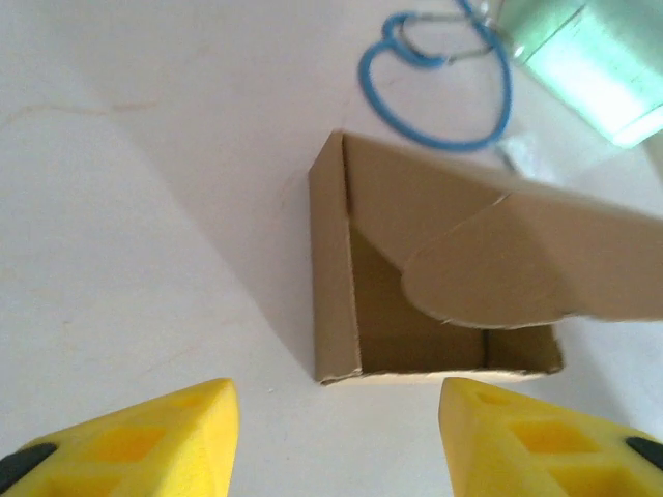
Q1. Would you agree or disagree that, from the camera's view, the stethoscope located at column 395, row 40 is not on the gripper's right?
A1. disagree

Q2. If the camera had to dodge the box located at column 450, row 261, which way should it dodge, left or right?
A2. left

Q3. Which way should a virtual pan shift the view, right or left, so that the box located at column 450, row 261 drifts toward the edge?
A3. left

